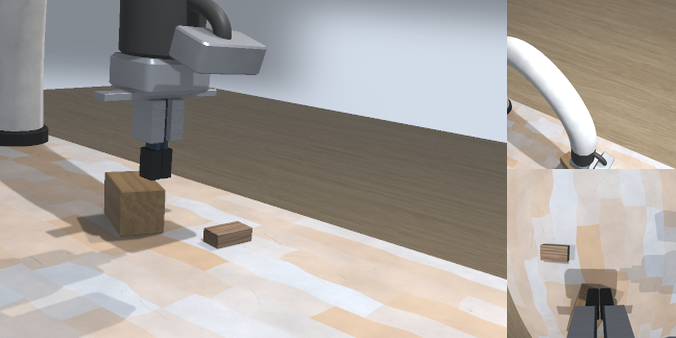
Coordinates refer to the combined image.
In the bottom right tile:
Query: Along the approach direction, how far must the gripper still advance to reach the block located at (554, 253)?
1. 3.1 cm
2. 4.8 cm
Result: 2.
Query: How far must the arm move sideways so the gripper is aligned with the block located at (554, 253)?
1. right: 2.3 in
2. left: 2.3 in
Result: 2.
